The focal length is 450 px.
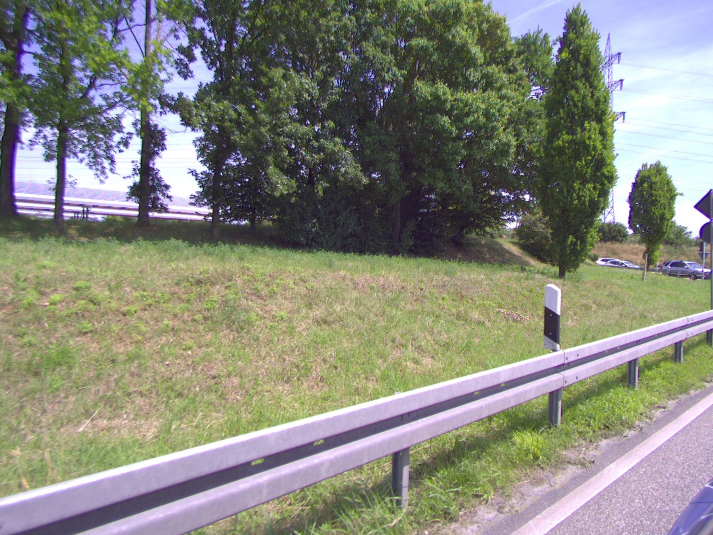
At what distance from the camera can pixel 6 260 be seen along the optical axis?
7.57m

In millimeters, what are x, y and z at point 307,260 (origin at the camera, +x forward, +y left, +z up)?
(11004, 1189, 164)

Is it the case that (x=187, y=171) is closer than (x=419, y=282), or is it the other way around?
(x=419, y=282)

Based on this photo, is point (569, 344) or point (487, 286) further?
point (487, 286)

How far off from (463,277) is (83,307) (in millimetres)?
9248

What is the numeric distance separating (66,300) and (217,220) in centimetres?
998

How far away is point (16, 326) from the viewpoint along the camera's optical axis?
17.7 feet

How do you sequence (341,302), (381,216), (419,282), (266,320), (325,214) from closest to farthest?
(266,320), (341,302), (419,282), (325,214), (381,216)

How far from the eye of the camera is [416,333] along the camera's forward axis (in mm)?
7843

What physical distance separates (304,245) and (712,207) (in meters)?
12.6

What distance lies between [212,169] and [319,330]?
10.5 m

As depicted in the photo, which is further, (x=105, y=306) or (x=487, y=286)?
(x=487, y=286)

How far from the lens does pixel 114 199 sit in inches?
1285

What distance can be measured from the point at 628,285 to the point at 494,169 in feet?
26.1

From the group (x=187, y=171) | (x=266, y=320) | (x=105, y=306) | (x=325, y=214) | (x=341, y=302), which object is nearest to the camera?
(x=105, y=306)

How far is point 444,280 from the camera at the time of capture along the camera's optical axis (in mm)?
11553

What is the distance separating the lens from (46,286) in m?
6.46

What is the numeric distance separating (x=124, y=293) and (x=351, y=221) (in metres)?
11.4

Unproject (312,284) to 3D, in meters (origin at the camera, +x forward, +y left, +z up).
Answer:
(8.87, 0.86, -0.33)

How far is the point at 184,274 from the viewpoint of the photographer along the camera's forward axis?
25.8ft

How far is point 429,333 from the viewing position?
8.04 meters

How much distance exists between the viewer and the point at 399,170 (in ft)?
52.3

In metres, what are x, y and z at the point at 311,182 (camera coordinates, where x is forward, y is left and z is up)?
(17.48, 1.73, 3.18)
